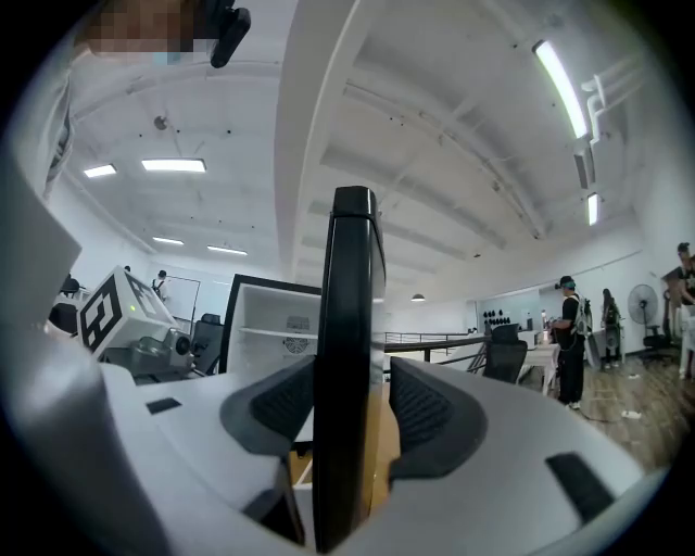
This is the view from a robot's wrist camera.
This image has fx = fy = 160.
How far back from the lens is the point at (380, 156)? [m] Roughly 2.354m from the viewpoint.
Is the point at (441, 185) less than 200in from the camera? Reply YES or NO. YES
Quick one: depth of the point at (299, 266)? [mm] Its depth is about 6835mm.
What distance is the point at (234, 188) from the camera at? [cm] It's roughly 304.8cm from the lens.
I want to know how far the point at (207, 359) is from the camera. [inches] 47.6in, roughly.
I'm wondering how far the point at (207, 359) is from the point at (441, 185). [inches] Best guess: 169.6in.
